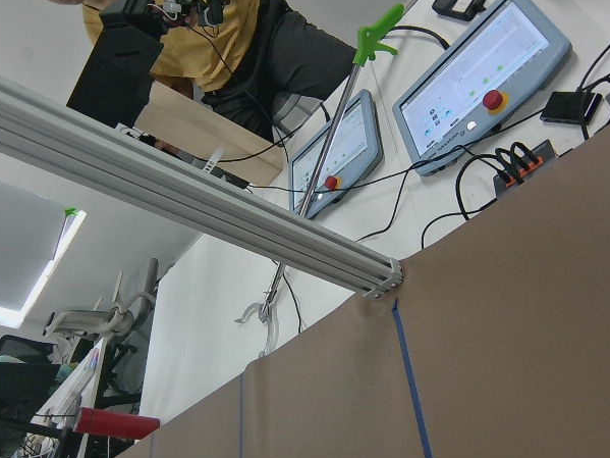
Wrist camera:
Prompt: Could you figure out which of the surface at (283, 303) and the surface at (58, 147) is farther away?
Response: The farther one is the surface at (283, 303).

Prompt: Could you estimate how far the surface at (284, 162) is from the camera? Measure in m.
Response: It's about 1.330 metres away.

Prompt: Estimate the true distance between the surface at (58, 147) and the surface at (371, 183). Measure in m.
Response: That's roughly 0.622 metres.

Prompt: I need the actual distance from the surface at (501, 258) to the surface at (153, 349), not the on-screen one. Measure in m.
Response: Best guess: 1.372 metres.

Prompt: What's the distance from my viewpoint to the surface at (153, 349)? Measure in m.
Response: It's roughly 1.625 metres from the lens.

